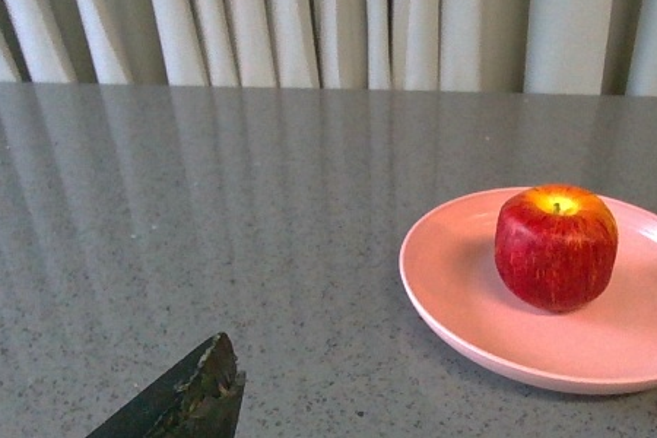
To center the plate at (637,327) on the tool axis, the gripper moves 4.6 inches to the right and 5.8 inches down.
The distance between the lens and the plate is 12.9 inches.
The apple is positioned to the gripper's right.
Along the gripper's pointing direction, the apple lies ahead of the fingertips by 7.0 inches.
